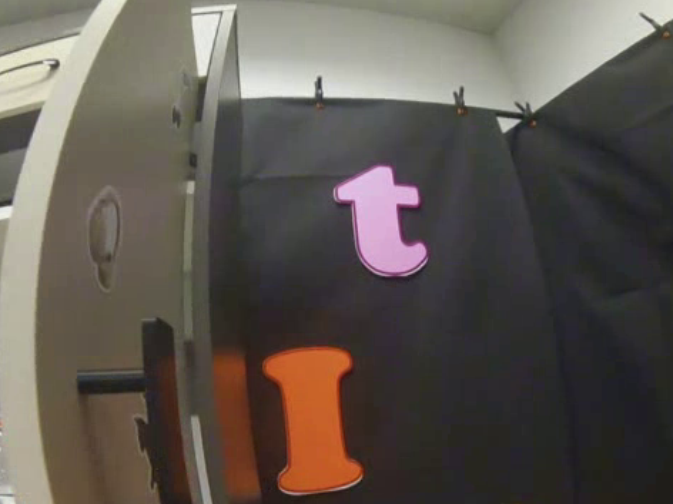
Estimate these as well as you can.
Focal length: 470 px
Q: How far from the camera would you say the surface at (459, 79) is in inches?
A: 67.5
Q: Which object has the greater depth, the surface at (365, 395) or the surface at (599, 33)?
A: surface at (599, 33)
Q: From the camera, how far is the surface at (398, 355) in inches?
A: 36.2
